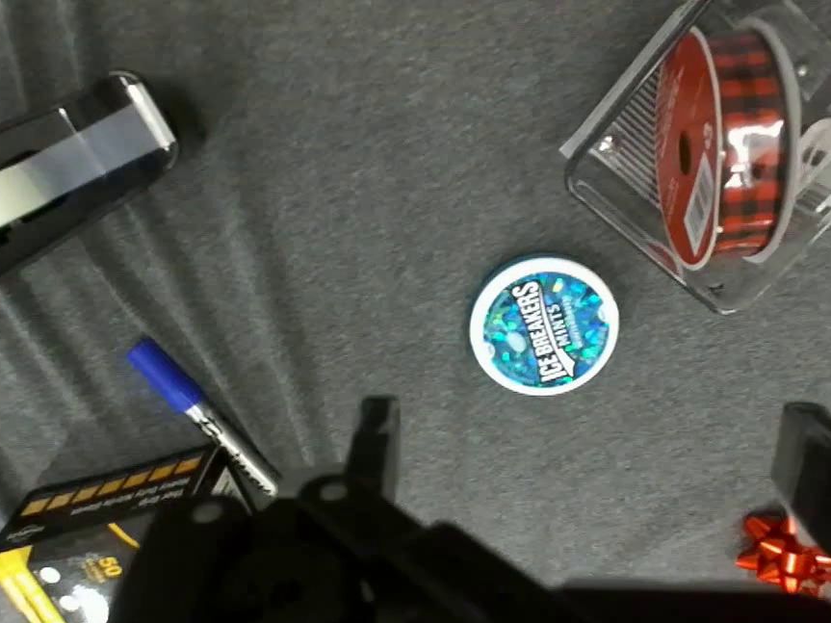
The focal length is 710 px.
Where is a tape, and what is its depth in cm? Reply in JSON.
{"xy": [15, 191], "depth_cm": 31.2}
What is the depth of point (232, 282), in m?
0.384
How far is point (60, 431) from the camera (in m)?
0.423
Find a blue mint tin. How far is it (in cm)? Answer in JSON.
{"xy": [546, 309], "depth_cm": 36.9}
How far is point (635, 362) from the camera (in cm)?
40.4
